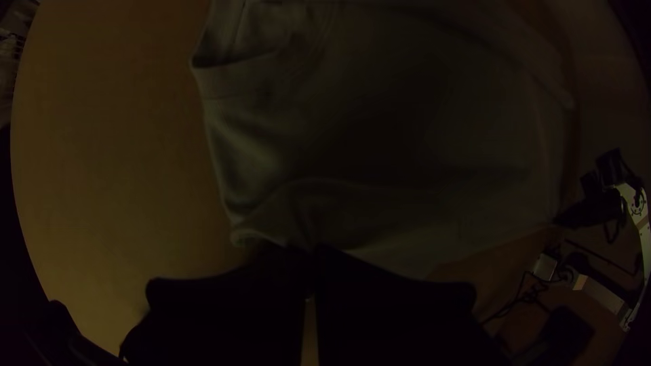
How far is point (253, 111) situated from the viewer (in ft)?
0.420

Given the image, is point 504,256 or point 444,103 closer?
point 444,103

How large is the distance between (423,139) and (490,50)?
0.138 meters

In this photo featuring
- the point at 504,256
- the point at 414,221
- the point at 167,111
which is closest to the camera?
the point at 167,111

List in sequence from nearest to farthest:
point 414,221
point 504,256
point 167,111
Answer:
1. point 167,111
2. point 414,221
3. point 504,256

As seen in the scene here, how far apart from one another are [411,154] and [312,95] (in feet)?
0.272

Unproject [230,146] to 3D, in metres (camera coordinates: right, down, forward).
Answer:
(-0.049, -0.024, 0.137)

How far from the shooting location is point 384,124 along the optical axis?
0.151m

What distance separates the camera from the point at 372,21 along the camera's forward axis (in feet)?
0.429

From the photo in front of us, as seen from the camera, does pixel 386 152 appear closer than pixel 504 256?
Yes

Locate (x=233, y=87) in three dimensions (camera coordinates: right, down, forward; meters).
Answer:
(-0.044, -0.056, 0.120)

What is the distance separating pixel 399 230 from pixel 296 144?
0.101 metres

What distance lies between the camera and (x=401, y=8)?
5.21 inches

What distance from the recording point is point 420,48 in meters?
0.142

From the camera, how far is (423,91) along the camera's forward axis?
0.496ft

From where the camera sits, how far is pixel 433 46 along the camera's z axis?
0.143 meters

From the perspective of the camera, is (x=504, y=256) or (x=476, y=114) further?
(x=504, y=256)

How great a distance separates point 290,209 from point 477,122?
177 millimetres

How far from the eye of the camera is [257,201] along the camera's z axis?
0.145m

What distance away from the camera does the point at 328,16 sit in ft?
0.409

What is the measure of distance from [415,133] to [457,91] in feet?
0.199

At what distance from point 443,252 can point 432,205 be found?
56 mm

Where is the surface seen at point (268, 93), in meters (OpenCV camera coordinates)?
(-0.025, -0.054, 0.127)
